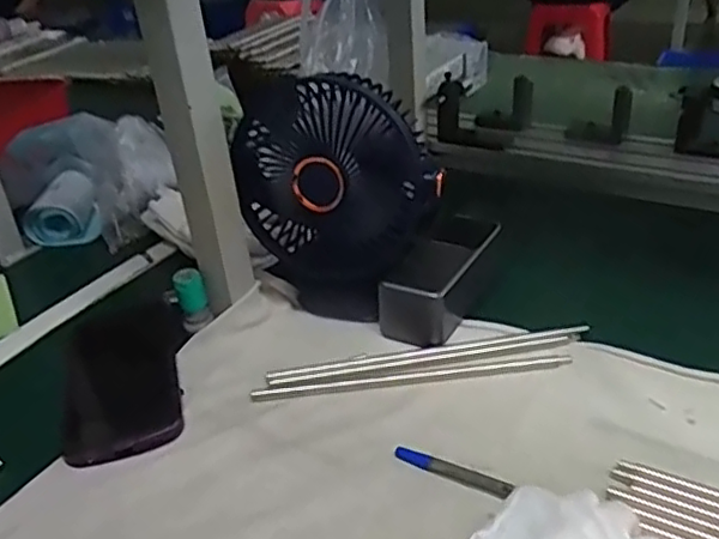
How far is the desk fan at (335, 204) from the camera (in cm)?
55.3
